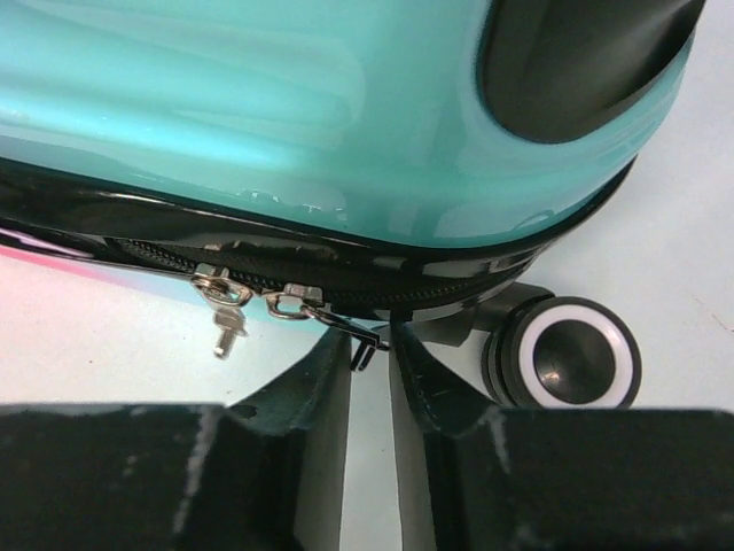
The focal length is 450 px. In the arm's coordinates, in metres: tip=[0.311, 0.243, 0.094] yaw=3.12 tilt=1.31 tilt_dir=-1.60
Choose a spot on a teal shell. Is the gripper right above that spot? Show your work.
Teal shell: at (288, 103)
Where the gripper would land: (367, 330)
Error right in the picture: about -0.017 m
Error up in the picture: about 0.018 m
Picture right, in the arm's axes = (cos(yaw), sin(yaw)) = (cos(3.12), sin(3.12)) = (-1.000, 0.022)
Picture up, in the arm's axes = (-sin(yaw), cos(yaw)) = (-0.022, -1.000)
Move = error right * picture right + error up * picture up = -0.017 * (-1.000, 0.022) + 0.018 * (-0.022, -1.000) = (0.017, -0.018) m
Goal = tip + move = (0.311, 0.243) + (0.017, -0.018) = (0.328, 0.225) m
Length of the move = sqrt(0.017^2 + (-0.018)^2) = 0.025 m
Lined up (within 0.02 m)? 0.025 >= 0.02, so no
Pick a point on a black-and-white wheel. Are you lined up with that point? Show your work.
Black-and-white wheel: at (576, 357)
Where the gripper would land: (367, 330)
Error right in the picture: about 0.104 m
Error up in the picture: about 0.009 m (measured in the arm's xy plane; from this camera angle, the point appears below the landing spot)
Picture right, in the arm's axes = (cos(yaw), sin(yaw)) = (cos(3.12), sin(3.12)) = (-1.000, 0.022)
Picture up, in the arm's axes = (-sin(yaw), cos(yaw)) = (-0.022, -1.000)
Move = error right * picture right + error up * picture up = 0.104 * (-1.000, 0.022) + 0.009 * (-0.022, -1.000) = (-0.104, -0.007) m
Goal = tip + move = (0.311, 0.243) + (-0.104, -0.007) = (0.207, 0.236) m
Length of the move = sqrt((-0.104)^2 + (-0.007)^2) = 0.104 m
Lined up (within 0.02 m)? 0.104 >= 0.02, so no
